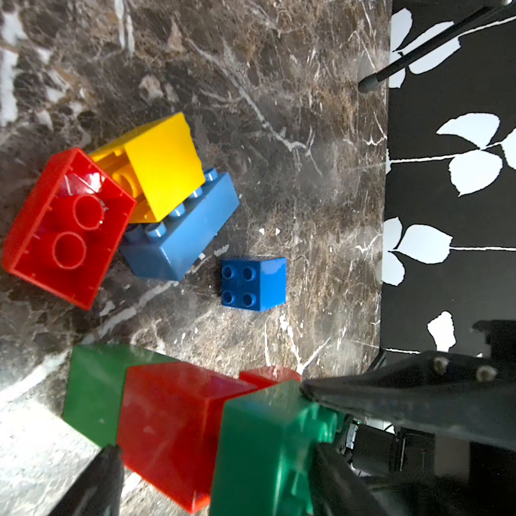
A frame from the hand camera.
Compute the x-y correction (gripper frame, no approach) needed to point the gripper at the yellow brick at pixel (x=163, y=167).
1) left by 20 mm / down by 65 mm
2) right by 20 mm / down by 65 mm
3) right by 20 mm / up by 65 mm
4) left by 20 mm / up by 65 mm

4) left by 20 mm / up by 65 mm

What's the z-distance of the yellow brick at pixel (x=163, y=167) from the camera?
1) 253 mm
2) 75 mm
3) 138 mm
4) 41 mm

3) 138 mm

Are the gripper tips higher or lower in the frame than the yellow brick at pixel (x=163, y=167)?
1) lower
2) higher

1) lower

